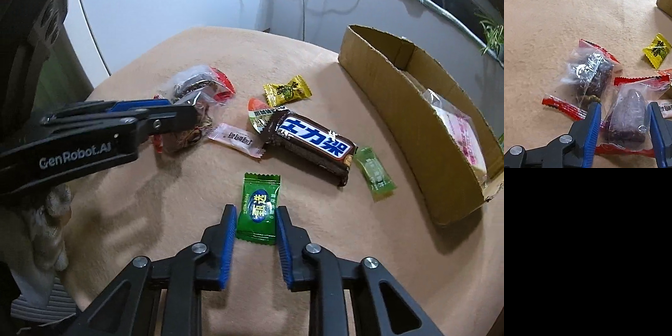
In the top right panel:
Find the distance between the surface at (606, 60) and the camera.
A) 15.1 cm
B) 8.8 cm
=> A) 15.1 cm
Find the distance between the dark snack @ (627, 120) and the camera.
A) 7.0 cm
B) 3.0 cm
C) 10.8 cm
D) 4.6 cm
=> C) 10.8 cm
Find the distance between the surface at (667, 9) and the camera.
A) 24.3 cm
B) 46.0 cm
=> A) 24.3 cm
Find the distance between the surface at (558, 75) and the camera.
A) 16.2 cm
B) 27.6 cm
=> A) 16.2 cm
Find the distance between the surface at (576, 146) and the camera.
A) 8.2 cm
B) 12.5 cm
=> A) 8.2 cm
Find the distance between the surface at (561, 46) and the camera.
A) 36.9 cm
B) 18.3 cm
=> B) 18.3 cm
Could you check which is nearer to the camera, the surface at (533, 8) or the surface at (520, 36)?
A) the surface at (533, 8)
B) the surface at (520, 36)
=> B) the surface at (520, 36)
